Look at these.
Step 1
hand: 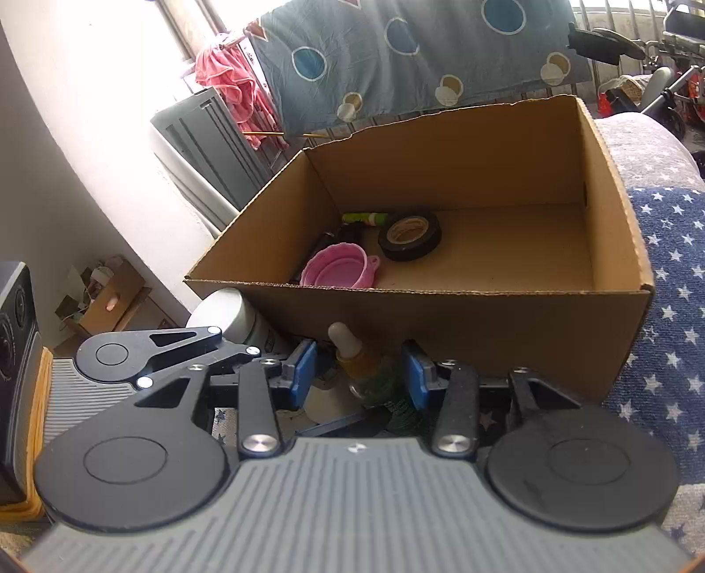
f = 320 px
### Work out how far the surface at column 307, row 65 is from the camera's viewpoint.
69.3 inches

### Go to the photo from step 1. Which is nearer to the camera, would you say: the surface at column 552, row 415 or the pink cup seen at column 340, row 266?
the surface at column 552, row 415

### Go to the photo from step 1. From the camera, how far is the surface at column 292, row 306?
8.7 inches

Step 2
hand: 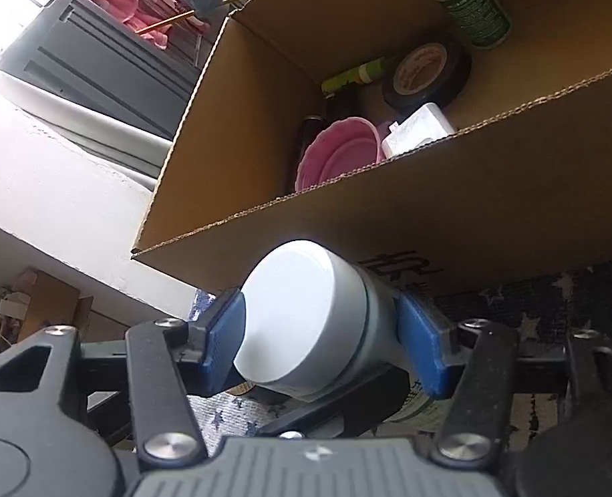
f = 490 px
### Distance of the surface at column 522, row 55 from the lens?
11.9 inches

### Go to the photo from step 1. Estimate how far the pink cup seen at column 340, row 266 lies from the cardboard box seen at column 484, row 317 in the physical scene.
10.3 inches

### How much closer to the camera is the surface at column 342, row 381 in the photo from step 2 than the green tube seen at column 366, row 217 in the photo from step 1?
11.6 inches

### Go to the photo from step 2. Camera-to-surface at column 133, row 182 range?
52.7 inches

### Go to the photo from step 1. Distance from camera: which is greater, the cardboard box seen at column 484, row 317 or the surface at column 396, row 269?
the surface at column 396, row 269

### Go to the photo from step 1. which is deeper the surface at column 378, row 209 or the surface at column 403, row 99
the surface at column 403, row 99

